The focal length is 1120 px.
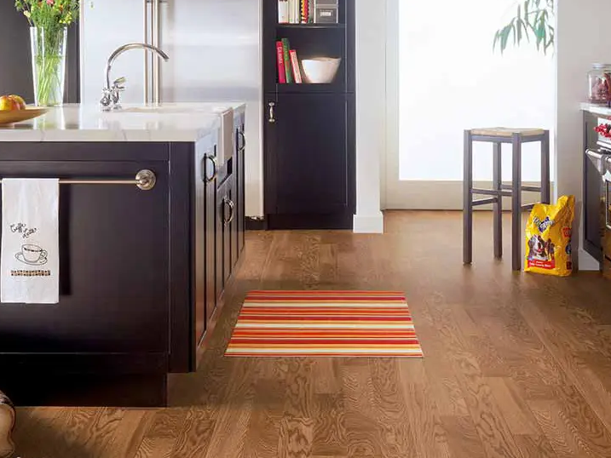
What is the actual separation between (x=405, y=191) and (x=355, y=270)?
97.0 inches

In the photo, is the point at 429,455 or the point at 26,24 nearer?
the point at 429,455

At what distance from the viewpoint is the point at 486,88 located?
26.5ft

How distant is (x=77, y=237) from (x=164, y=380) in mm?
504

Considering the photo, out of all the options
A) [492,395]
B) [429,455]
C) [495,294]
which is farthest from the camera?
[495,294]

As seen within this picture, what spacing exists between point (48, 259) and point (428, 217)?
4788 mm

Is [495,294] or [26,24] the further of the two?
[26,24]

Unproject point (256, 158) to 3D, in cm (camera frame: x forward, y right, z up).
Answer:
(719, -31, 45)

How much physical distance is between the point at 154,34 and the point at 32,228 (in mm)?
3985

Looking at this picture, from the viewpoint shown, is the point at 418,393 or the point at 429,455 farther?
the point at 418,393

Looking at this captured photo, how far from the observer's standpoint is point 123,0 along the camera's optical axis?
23.2ft

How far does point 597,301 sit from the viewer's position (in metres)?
4.91

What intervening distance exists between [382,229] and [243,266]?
1.48m

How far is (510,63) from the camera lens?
8.04 metres

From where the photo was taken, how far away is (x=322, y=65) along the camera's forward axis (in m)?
7.17

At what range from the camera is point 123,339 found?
133 inches

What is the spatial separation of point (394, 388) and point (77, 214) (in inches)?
44.6

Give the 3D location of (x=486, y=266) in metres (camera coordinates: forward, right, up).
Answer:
(5.84, 0.95, -0.20)

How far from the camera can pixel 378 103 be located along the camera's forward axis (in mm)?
7782

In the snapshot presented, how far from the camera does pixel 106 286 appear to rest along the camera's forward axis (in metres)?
3.35

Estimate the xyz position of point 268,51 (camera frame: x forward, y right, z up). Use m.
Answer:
(7.26, -0.24, 1.15)

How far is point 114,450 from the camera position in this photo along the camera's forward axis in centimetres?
301

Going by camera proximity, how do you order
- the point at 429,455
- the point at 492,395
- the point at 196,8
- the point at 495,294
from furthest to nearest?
the point at 196,8, the point at 495,294, the point at 492,395, the point at 429,455
